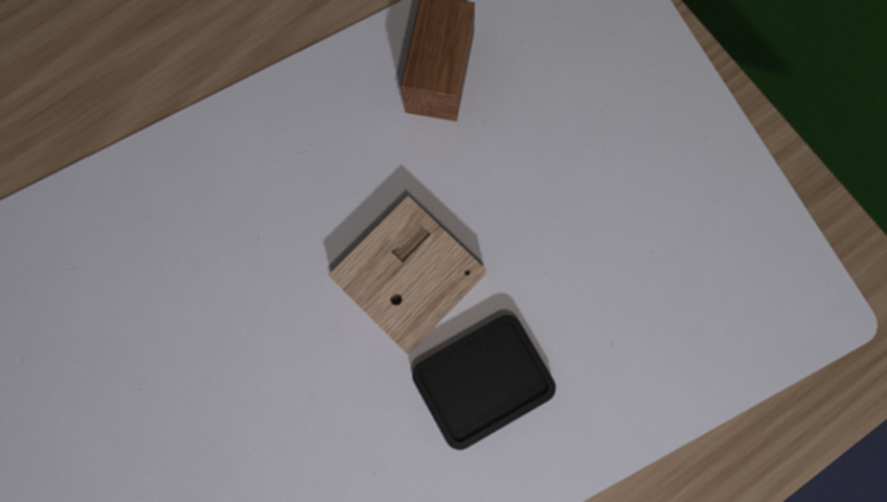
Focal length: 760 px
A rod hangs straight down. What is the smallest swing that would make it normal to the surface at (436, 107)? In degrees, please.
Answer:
90
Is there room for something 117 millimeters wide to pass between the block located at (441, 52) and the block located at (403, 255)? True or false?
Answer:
False.
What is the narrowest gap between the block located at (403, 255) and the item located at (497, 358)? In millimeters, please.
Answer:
11
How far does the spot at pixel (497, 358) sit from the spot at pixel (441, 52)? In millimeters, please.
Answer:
230
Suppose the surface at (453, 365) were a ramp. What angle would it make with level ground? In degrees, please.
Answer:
0
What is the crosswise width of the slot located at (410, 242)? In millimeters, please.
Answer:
12
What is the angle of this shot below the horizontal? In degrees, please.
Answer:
79
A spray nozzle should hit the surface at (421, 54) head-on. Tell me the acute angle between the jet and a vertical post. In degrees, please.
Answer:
0
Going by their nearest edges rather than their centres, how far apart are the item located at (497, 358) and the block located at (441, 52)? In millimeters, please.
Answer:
159
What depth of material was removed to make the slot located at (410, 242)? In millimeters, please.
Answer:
9
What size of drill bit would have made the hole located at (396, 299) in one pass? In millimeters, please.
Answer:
9
